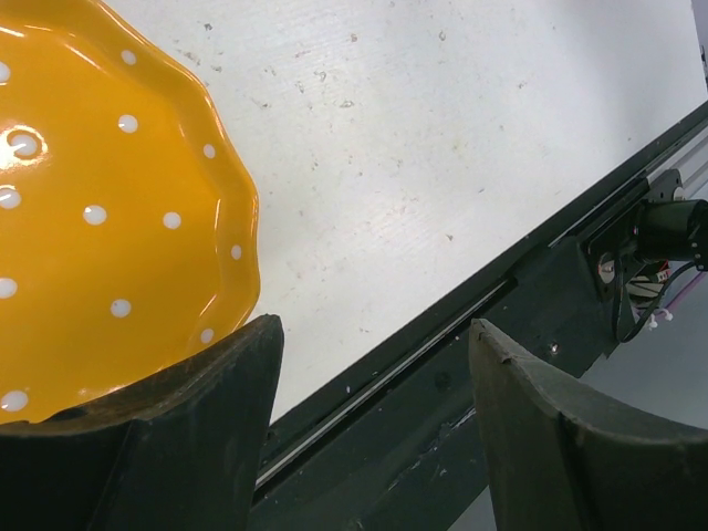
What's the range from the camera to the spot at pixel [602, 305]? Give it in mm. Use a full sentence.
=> Relative to the camera, the spot at pixel [602, 305] sits at a depth of 467 mm.
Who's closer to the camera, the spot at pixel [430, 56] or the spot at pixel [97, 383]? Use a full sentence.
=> Between the spot at pixel [430, 56] and the spot at pixel [97, 383], the lens is nearest to the spot at pixel [97, 383].
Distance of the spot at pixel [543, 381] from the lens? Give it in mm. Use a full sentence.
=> Measured from the camera, the spot at pixel [543, 381] is 90 mm away.
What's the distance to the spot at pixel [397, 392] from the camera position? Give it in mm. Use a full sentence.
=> The camera is separated from the spot at pixel [397, 392] by 348 mm.
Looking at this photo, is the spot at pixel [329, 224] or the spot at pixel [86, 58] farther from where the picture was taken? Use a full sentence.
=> Between the spot at pixel [329, 224] and the spot at pixel [86, 58], the greater distance from the camera belongs to the spot at pixel [329, 224].
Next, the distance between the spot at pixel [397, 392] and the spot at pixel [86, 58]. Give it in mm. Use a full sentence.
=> distance from the spot at pixel [397, 392] to the spot at pixel [86, 58] is roughly 269 mm
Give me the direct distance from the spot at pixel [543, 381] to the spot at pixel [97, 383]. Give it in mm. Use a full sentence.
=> The estimated distance from the spot at pixel [97, 383] to the spot at pixel [543, 381] is 190 mm.
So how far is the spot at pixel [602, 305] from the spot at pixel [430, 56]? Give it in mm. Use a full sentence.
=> As the crow flies, the spot at pixel [602, 305] to the spot at pixel [430, 56] is 300 mm.
